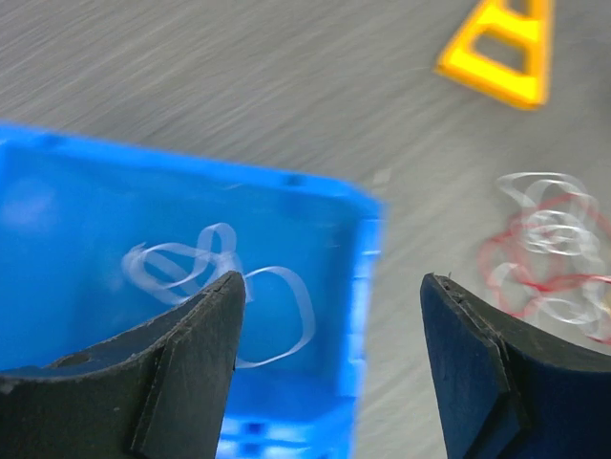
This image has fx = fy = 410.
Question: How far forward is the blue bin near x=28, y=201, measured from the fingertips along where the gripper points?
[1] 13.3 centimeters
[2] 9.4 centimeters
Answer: 2

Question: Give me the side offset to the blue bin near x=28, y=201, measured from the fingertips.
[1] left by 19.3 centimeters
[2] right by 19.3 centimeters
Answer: 1

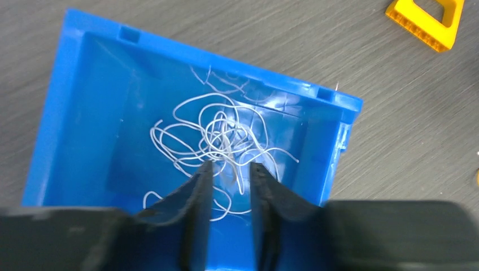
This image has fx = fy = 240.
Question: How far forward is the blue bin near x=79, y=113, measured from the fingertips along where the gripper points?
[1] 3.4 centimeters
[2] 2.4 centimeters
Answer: 1

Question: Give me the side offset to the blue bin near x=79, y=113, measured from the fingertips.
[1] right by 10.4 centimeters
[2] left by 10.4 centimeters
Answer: 2

